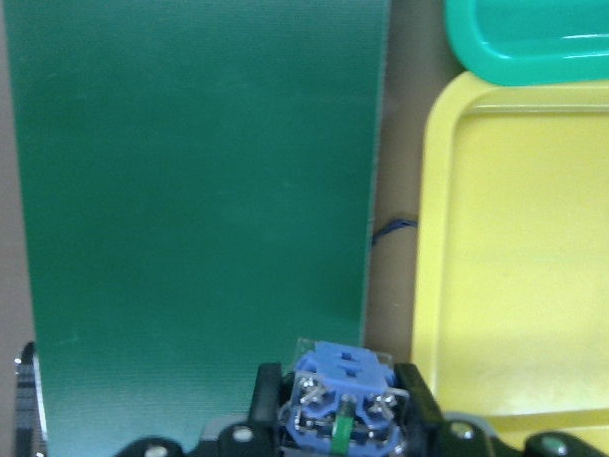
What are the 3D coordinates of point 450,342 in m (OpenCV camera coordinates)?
(0.093, 0.073, 0.297)

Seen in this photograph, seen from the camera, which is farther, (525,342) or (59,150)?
(525,342)

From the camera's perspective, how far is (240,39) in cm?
18.0

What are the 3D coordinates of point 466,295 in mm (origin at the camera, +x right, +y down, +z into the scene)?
(101, 42, 289)

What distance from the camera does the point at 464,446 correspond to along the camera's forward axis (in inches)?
4.19

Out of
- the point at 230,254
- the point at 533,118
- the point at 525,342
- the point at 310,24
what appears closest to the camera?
the point at 310,24

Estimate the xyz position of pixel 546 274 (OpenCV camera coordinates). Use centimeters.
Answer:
(15.1, 2.8, 28.9)

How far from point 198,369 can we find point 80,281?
6.5 centimetres

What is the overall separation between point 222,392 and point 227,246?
7.1 centimetres

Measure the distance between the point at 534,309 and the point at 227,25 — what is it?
0.248 m

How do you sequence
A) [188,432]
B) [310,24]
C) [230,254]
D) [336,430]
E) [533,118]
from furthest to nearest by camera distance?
1. [533,118]
2. [188,432]
3. [230,254]
4. [310,24]
5. [336,430]

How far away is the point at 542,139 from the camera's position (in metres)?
0.267

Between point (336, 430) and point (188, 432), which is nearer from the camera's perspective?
point (336, 430)

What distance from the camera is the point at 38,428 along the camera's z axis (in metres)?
0.232

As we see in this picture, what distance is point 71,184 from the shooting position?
19.0cm

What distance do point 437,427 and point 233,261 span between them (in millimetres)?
113

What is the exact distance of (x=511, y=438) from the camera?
0.314m

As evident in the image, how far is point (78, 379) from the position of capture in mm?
212

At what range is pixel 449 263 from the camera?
0.283 metres

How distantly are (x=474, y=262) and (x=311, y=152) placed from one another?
0.480 ft

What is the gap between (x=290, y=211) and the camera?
0.650 ft

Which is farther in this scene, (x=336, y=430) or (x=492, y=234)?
(x=492, y=234)

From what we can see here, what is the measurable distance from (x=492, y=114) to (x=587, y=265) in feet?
0.380
